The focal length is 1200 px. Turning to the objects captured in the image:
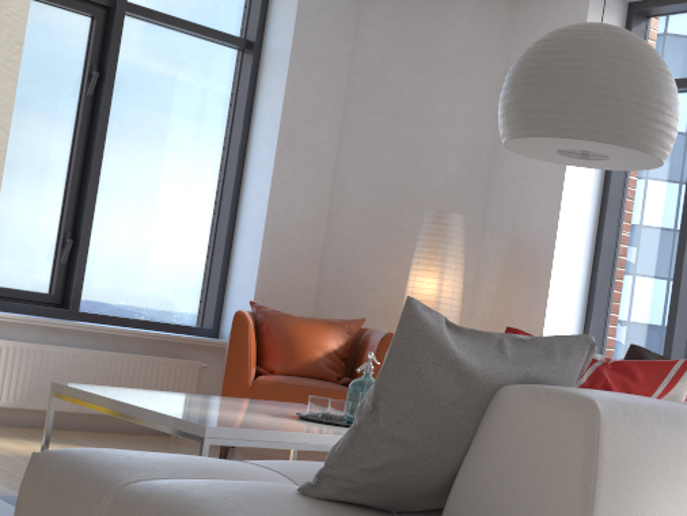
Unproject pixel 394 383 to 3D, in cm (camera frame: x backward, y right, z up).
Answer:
(-229, 10, -24)

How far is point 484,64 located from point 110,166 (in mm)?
2396

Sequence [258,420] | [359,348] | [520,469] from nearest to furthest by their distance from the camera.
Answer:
[520,469]
[258,420]
[359,348]

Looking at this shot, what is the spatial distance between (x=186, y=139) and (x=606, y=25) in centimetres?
417

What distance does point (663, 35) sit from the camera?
7.21m

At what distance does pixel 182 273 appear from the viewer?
7.63 m

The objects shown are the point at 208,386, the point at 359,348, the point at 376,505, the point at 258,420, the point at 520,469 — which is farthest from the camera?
the point at 208,386

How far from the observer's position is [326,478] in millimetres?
2384

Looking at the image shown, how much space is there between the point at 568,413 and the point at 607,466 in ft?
0.39

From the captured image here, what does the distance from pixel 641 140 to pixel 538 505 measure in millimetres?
1842

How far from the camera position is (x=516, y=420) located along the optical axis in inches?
88.9

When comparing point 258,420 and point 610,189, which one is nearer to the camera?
point 258,420

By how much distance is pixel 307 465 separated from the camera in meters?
2.97

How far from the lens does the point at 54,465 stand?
2675 millimetres

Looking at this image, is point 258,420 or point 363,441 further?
point 258,420

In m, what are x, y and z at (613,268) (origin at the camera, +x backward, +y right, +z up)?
(-7.25, 1.64, -0.06)

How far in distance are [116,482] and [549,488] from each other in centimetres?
90

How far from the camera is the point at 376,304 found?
761 centimetres

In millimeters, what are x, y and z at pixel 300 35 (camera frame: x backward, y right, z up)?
(-7528, -260, 1371)

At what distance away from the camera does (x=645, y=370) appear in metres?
2.65

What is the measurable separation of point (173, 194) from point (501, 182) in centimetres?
204

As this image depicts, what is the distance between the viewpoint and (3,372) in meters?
6.54
